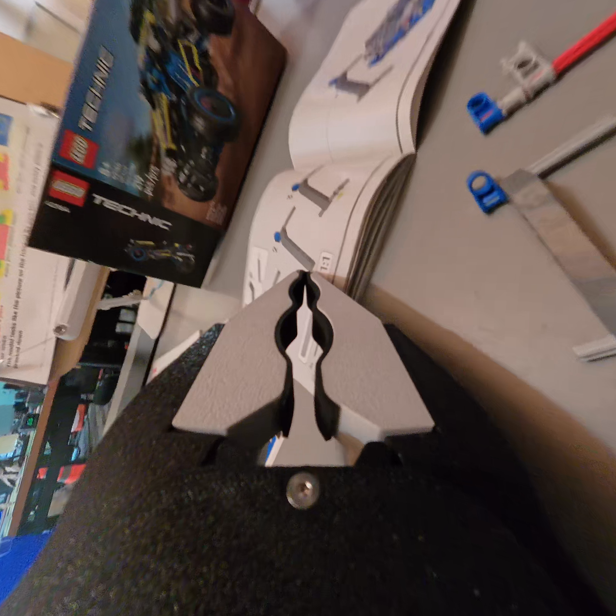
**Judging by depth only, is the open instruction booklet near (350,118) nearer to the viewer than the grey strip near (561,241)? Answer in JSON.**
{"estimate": false}

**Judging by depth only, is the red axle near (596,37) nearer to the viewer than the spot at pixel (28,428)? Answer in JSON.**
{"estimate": true}

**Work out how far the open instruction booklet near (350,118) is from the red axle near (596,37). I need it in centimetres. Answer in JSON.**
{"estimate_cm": 9.8}

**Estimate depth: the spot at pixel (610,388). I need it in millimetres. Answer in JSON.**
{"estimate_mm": 75}

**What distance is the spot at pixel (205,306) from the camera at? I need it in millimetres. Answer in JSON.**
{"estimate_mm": 287}

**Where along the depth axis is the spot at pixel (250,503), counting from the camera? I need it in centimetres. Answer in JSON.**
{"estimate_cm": 4.9}

